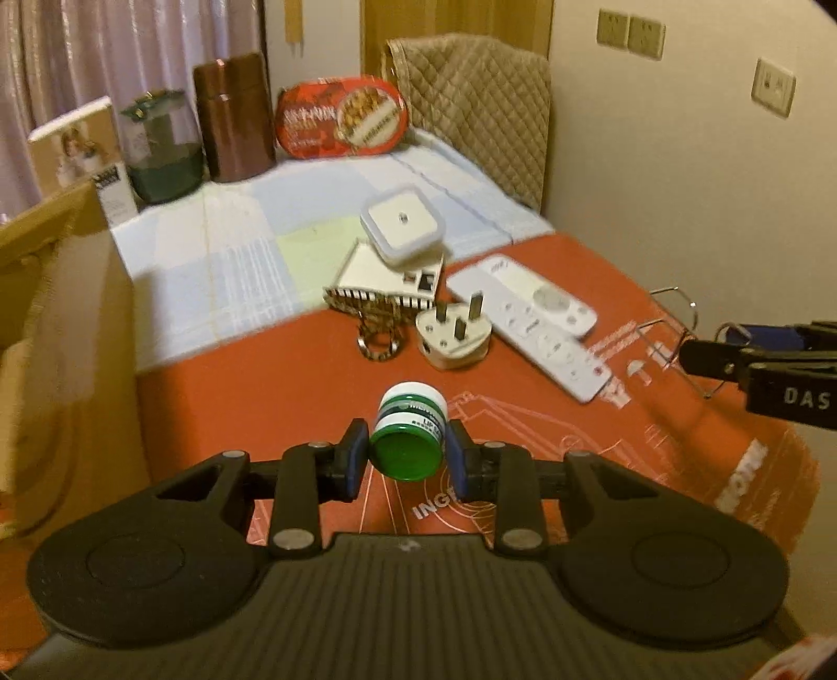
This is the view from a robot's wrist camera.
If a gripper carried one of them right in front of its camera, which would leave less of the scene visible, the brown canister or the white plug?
The brown canister.
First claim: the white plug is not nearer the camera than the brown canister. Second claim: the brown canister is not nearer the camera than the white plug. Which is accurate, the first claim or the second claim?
The second claim.
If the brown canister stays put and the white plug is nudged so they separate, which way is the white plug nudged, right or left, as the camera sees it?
Right.
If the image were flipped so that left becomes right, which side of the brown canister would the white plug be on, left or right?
Left.
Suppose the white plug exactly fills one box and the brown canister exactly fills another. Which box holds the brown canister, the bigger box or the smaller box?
The bigger box.
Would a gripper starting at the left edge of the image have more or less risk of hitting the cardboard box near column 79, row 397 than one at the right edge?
More.
